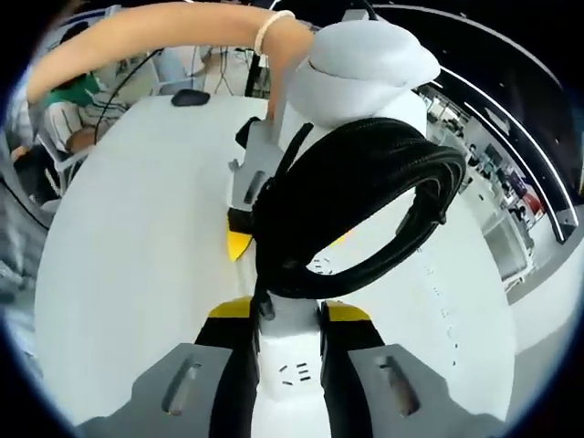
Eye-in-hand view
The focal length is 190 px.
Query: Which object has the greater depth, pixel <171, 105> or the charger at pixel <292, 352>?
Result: pixel <171, 105>
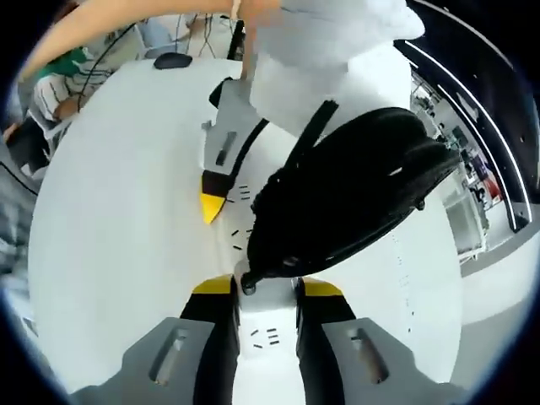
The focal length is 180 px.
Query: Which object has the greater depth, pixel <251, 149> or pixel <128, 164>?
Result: pixel <251, 149>
